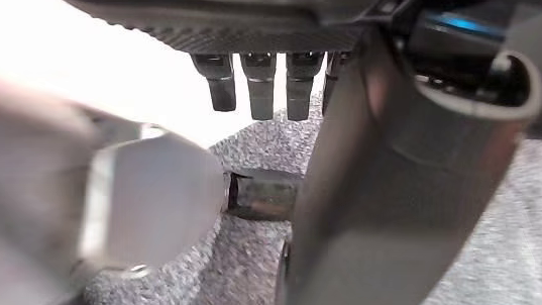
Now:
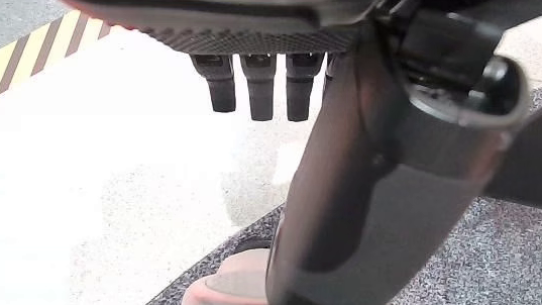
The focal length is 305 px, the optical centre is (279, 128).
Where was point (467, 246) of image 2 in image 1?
hidden
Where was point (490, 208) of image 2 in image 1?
hidden
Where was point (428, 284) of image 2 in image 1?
hidden
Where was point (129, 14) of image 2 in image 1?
on the gripper
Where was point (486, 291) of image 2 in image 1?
hidden
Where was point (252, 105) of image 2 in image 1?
on the gripper
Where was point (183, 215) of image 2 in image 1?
hidden
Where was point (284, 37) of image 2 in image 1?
on the gripper
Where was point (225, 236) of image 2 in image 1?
hidden
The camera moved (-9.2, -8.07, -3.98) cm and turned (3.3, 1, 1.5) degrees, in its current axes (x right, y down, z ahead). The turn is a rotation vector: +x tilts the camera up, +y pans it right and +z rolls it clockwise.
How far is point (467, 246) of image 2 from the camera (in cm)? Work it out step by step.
Same point in image 1: hidden, so can't triangulate
Depth by eye ≈ 47.2 cm
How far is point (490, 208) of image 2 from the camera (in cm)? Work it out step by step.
Same point in image 1: hidden, so can't triangulate
Depth by eye ≈ 49.0 cm
